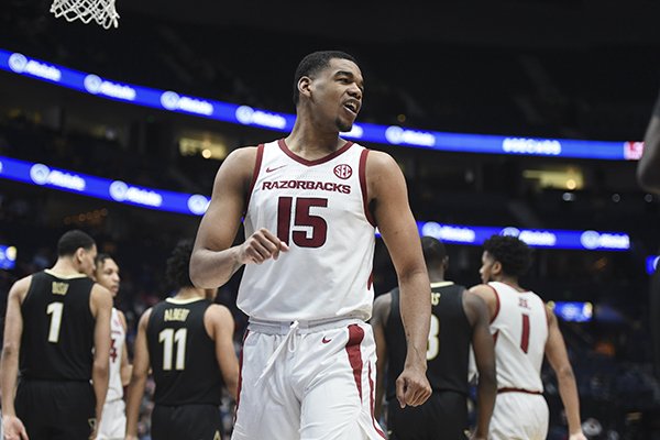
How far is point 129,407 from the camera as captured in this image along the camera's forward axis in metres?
6.52

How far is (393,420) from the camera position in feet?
20.4

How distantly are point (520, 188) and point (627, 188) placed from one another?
4.08 m

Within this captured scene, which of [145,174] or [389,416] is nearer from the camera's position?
[389,416]

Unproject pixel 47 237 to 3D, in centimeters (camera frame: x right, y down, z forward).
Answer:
(-640, 39, 2244)

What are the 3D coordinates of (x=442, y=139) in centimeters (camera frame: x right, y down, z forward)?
(364, -261, 3197)

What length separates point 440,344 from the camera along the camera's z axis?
20.3 ft

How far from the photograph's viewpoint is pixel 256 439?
367cm

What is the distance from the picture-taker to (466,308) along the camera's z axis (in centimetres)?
625

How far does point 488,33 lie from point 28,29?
1676 cm

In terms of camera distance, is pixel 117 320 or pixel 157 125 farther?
pixel 157 125

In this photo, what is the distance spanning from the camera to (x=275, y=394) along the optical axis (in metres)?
3.65

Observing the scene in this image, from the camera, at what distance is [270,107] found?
30016mm

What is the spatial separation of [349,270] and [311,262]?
0.15 meters

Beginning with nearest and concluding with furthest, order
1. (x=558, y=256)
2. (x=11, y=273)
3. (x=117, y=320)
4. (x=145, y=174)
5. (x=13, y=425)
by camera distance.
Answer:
1. (x=13, y=425)
2. (x=117, y=320)
3. (x=11, y=273)
4. (x=145, y=174)
5. (x=558, y=256)

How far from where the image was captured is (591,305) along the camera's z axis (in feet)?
97.0

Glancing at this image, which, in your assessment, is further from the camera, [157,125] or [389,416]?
[157,125]

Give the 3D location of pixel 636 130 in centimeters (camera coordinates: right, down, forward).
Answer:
(1033, -302, 3334)

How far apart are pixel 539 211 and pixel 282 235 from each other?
28.9m

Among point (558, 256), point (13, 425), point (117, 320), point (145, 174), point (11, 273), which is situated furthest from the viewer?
point (558, 256)

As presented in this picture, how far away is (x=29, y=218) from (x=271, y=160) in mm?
21663

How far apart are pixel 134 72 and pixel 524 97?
541 inches

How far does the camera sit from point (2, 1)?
24.9 m
